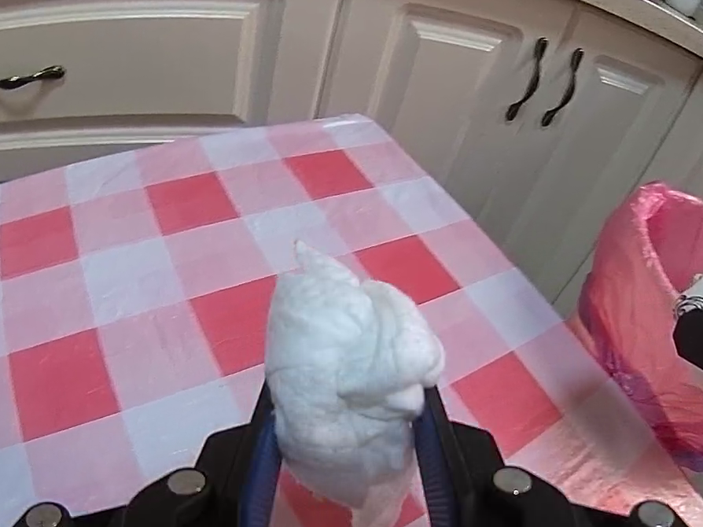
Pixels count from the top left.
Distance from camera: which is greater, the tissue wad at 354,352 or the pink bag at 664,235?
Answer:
the pink bag
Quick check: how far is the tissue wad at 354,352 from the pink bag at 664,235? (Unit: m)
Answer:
~0.424 meters
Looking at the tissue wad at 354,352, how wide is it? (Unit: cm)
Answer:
~3.6 centimeters
